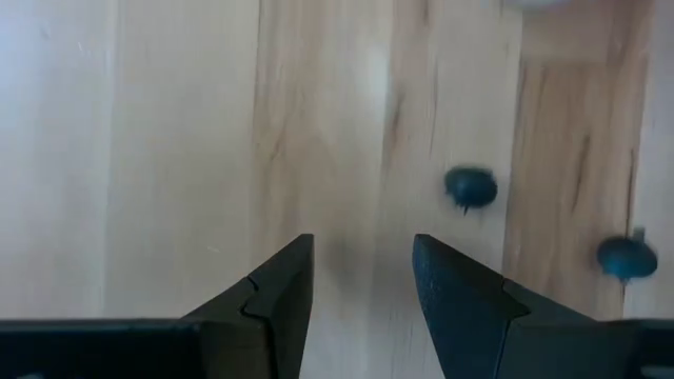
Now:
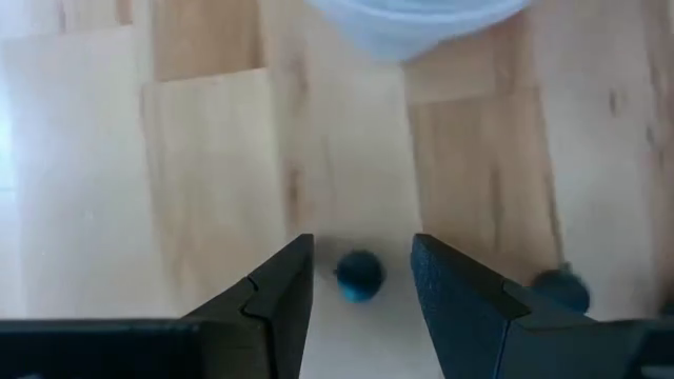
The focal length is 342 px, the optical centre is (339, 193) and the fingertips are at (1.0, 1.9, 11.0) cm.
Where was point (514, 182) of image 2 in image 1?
[602, 152]
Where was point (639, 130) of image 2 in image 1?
out of view
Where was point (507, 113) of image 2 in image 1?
[610, 85]
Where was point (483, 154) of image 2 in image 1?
[580, 120]
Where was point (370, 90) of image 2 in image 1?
[488, 31]
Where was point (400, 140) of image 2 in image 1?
[507, 91]
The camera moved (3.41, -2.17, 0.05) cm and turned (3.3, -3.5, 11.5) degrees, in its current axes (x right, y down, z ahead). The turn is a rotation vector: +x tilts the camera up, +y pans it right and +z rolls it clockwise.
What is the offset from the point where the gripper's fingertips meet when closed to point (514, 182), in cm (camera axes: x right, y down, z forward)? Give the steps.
Same point in image 1: (602, 152)
Lens distortion: small
With the camera's turn undone = (602, 152) rotated by (-3.3, 3.5, -11.5) degrees = (622, 115)
Shift in x = 622 - 514 = 108 px
Pixels from centre = 622 - 339 = 283 px
Depth = (focal length × move right - pixels from centre × move ahead) / shift = (342 × 3.41 - 283 × 0.05) / 108 = (1166.22 - 14.15) / 108 = 1152.07 / 108 = 10.7 cm
Right of the camera = (x - centre x) × depth / focal length = (514 - 339) × 10.7 / 342 = 5.5 cm
Down from the camera = (y - centre y) × depth / focal length = (182 - 193) × 10.7 / 342 = -0.3 cm
From the fingertips = (right, down, depth) - fingertips = (5.5, -0.3, 10.7) - (1.0, 1.9, 11.0) = (4.5, -2.2, -0.3) cm
If I closed now, would that point be between the fingertips? no
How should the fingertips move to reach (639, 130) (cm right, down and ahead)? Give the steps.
Same point in image 1: out of view, so can't triangulate
Depth ≈ 10.4 cm
Right of the camera ≈ 9.3 cm
Down from the camera ≈ -2.0 cm
From the fingertips = (right, down, depth) - fingertips = (9.3, -2.0, 10.4) - (1.0, 1.9, 11.0) = (8.3, -3.9, -0.6) cm
If I closed now, would that point be between the fingertips? no
